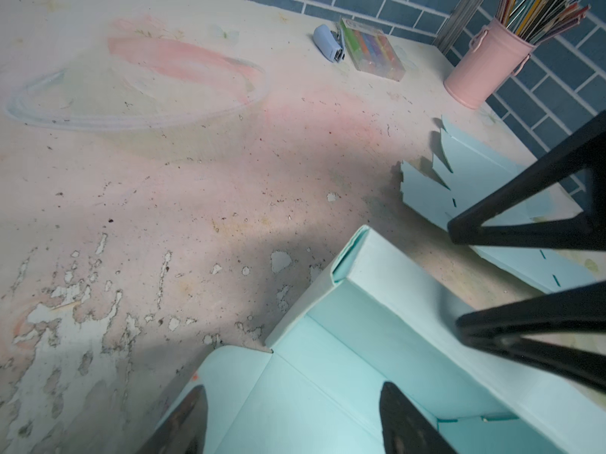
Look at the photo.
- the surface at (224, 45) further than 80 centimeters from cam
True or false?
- False
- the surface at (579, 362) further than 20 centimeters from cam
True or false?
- False
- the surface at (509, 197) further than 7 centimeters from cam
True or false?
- True
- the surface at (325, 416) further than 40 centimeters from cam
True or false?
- False
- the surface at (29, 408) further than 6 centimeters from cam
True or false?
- True
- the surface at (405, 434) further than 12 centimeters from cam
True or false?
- False
